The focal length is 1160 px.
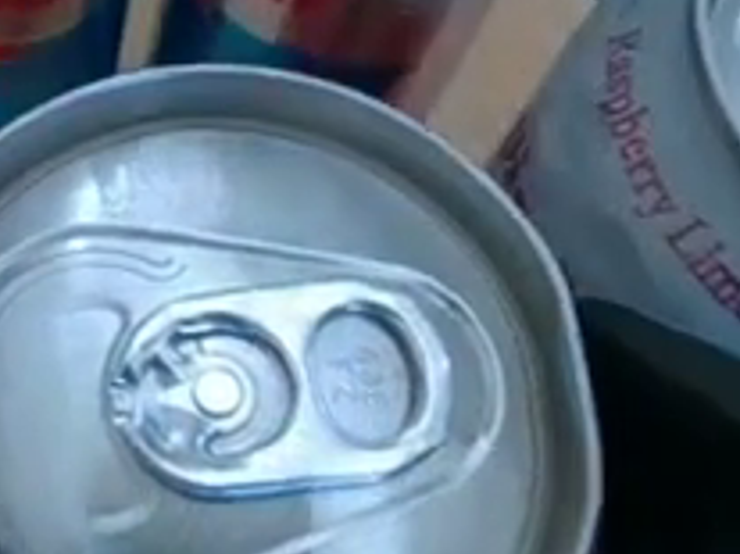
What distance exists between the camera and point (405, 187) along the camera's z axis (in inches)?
3.73

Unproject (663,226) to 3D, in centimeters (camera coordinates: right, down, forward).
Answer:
(2.6, -0.5, 11.7)

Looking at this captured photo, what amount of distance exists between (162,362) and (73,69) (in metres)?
0.110

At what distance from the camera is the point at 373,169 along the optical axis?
0.094 meters

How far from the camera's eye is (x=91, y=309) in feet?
0.277

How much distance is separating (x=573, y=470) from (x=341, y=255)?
2.2cm

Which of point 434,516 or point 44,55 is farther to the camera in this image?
point 44,55

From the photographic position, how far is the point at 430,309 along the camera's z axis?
9.1cm

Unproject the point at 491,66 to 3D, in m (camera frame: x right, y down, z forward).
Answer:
(0.026, -0.048, 0.274)

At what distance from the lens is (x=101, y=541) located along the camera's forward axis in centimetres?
7.9

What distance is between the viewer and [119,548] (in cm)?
7.9

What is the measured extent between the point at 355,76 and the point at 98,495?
0.115m

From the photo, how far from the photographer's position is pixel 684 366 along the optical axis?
100mm

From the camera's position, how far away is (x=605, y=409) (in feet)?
0.331

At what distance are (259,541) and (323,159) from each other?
0.030 meters

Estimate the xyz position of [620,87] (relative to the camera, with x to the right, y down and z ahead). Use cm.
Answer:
(2.3, -1.9, 12.0)

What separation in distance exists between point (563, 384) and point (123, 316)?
0.033 meters

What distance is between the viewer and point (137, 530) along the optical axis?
7.9 centimetres
